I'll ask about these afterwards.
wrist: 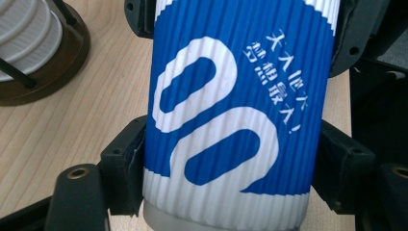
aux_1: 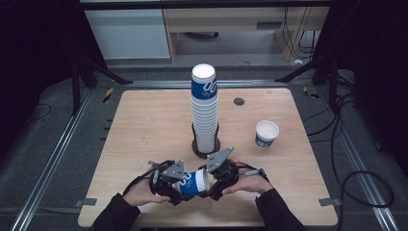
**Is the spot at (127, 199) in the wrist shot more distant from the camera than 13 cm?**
no

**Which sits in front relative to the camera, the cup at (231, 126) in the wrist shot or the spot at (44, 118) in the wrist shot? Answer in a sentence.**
The cup at (231, 126) in the wrist shot is nearer.

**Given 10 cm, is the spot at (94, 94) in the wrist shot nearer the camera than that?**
no

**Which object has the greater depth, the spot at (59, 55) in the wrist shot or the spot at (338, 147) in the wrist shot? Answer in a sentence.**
The spot at (59, 55) in the wrist shot is farther.

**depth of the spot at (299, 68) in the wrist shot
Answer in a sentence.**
The depth is 5.7 cm.

